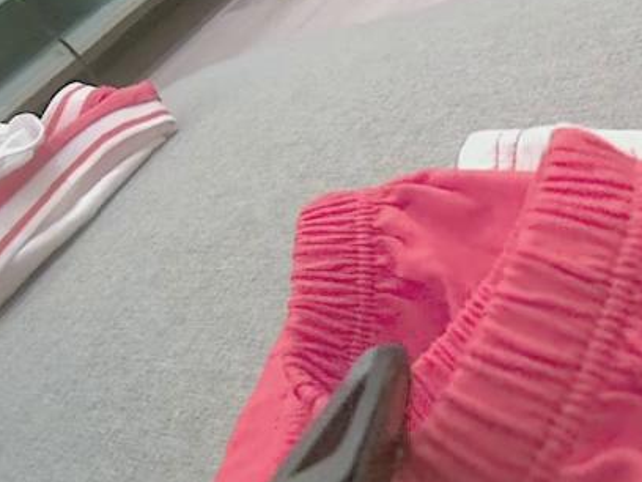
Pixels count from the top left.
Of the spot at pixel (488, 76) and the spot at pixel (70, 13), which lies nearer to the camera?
Going with the spot at pixel (488, 76).

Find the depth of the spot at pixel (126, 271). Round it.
It's roughly 0.35 m from the lens.

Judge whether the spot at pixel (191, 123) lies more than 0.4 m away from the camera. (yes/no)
Yes

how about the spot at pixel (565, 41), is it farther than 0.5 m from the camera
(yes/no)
No

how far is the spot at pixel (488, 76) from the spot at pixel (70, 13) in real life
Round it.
The distance is about 2.00 m.

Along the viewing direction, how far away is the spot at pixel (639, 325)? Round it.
0.10 m, roughly.

